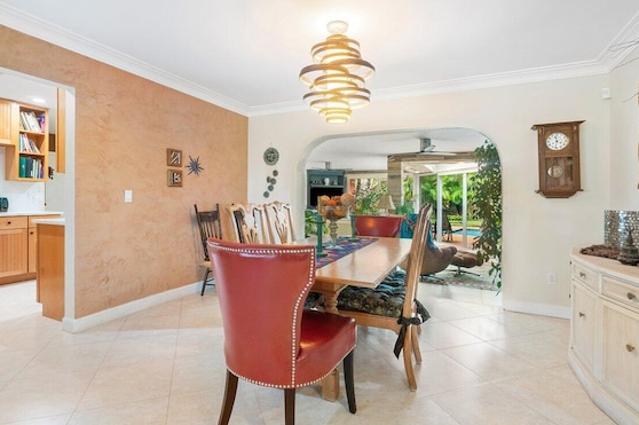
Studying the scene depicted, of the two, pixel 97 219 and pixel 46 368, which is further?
pixel 97 219

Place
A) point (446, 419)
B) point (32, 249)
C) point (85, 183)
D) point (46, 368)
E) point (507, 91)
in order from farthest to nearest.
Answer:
point (32, 249), point (507, 91), point (85, 183), point (46, 368), point (446, 419)

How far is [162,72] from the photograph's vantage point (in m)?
3.48

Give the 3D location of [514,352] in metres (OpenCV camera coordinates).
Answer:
(1.49, 1.07, 2.69)

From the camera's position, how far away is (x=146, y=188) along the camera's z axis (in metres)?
3.47

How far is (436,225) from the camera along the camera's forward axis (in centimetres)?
936

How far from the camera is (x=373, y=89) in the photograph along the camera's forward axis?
4097 mm

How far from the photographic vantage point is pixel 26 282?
448 centimetres

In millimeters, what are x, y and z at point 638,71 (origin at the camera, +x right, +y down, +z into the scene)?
(2511, -1115, 2750)

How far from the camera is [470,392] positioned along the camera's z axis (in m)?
2.12

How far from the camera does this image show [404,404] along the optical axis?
77.8 inches

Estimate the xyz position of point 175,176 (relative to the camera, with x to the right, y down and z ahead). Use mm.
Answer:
(-1636, -407, 3807)

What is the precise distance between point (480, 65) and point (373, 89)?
117 centimetres

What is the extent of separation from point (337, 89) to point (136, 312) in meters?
2.89

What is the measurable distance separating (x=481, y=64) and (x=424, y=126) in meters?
0.87

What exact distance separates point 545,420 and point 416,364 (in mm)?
768

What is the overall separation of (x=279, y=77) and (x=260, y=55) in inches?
22.9

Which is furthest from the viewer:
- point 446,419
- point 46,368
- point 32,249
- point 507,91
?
point 32,249

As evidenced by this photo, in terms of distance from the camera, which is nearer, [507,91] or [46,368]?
[46,368]

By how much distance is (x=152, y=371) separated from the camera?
2276 millimetres

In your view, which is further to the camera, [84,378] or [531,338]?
[531,338]

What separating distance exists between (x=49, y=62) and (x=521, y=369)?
13.8ft

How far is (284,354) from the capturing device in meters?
1.46
